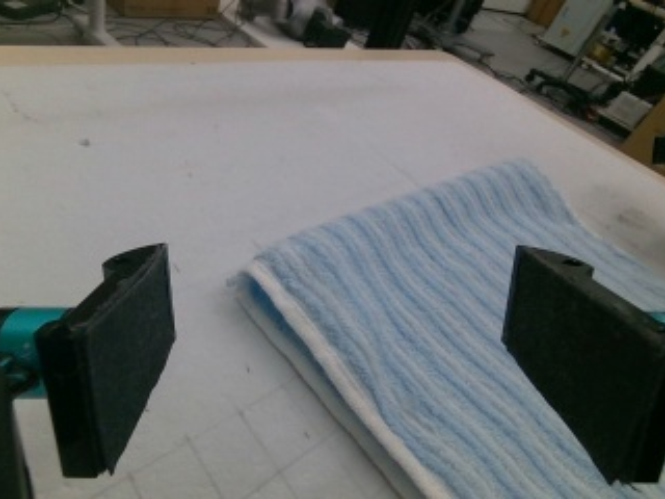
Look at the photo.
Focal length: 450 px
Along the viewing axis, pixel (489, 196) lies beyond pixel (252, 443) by 162 millimeters.
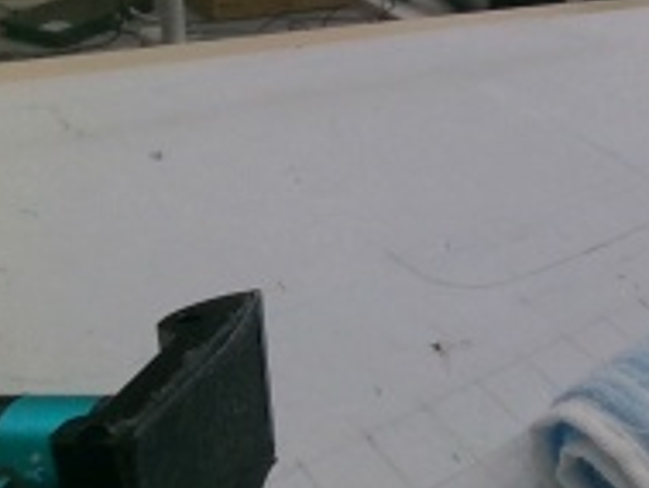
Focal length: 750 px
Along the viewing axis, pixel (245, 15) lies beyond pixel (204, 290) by 2209 millimeters.
